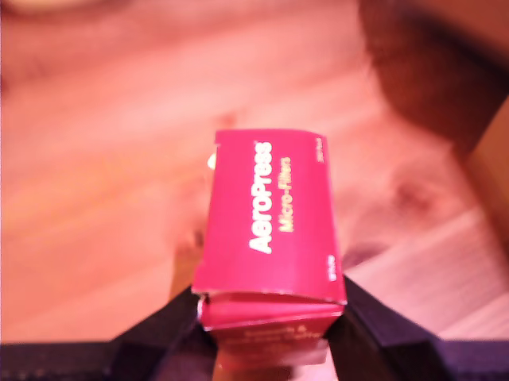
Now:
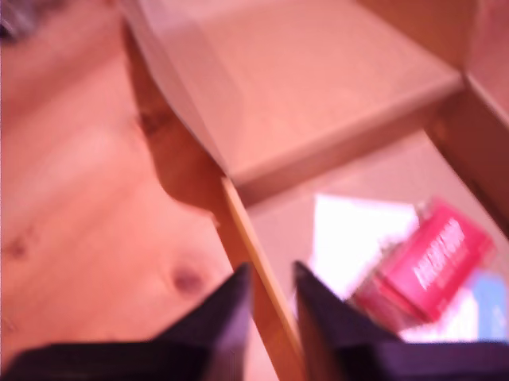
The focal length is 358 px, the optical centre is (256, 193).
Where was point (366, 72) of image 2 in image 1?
out of view
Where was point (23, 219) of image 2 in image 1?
[240, 100]
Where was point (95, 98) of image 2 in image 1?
[326, 26]
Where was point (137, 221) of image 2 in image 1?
[360, 131]
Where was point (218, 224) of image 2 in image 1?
[457, 156]
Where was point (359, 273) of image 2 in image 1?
out of view
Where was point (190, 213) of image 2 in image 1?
[423, 138]
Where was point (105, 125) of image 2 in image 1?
[333, 47]
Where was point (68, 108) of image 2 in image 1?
[298, 29]
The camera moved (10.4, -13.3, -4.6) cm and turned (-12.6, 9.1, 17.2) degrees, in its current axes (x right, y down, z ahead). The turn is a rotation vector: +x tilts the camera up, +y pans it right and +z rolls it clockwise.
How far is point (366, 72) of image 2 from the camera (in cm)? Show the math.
Same point in image 1: out of view, so can't triangulate
Depth ~ 27.5 cm
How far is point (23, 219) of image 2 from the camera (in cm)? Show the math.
Same point in image 1: (240, 100)
Lens distortion: small
Without the rotation = (240, 100) rotated by (12.6, -9.1, -17.2) degrees = (136, 26)
Parallax in y = 26 - 219 = -193 px
Pixels from centre = 26 - 193 = -167 px
Depth = (focal length * move down - pixels from centre * move ahead) / parallax = (358 * (-13.3) - (-167) * (-4.6)) / (-193) = (-4761.4 - 768.2) / (-193) = -5529.6 / (-193) = 28.7 cm
